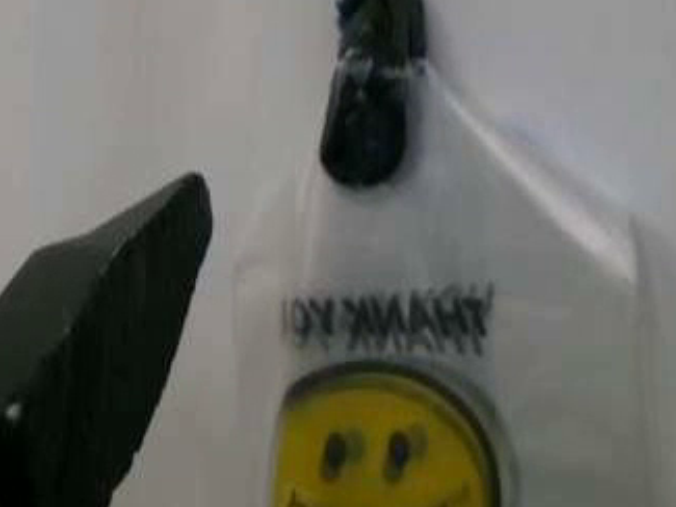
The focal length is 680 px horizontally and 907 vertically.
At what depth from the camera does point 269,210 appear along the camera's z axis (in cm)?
50.2

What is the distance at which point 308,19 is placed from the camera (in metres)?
0.479

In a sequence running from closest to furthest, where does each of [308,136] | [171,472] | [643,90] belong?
[643,90], [308,136], [171,472]

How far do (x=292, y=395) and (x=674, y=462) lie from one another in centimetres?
22.7

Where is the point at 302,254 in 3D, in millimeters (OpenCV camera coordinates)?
(-21, 0, 426)

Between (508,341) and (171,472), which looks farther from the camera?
(171,472)

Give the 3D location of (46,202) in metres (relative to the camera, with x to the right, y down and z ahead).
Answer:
(-0.270, -0.038, 0.667)

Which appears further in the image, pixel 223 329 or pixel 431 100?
pixel 223 329

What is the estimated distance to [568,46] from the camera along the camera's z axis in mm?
377

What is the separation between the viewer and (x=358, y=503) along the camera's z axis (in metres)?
0.417

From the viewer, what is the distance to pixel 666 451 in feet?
1.215

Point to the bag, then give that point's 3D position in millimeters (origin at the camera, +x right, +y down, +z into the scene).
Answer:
(429, 410), at (56, 71, 411)

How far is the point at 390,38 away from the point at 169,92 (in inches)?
8.84

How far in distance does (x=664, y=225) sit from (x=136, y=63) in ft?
1.411

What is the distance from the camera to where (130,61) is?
0.587m

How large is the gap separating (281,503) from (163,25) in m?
0.305

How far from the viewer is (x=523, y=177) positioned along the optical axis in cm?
38.1

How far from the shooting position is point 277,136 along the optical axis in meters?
0.504
